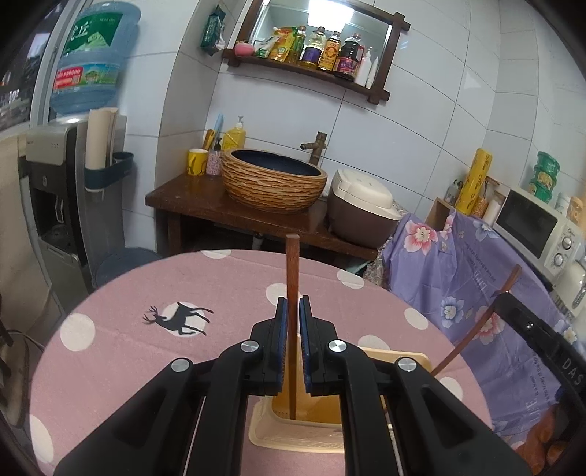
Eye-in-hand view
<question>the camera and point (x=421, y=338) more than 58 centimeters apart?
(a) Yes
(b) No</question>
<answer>b</answer>
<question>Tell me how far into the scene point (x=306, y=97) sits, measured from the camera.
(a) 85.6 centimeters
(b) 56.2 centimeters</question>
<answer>a</answer>
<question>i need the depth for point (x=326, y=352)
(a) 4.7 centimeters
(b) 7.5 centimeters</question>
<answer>b</answer>
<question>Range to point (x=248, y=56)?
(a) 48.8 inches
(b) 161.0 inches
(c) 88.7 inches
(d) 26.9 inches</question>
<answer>d</answer>
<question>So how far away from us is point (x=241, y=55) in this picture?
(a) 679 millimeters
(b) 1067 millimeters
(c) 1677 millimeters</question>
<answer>a</answer>
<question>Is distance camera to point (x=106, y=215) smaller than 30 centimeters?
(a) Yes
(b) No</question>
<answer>b</answer>
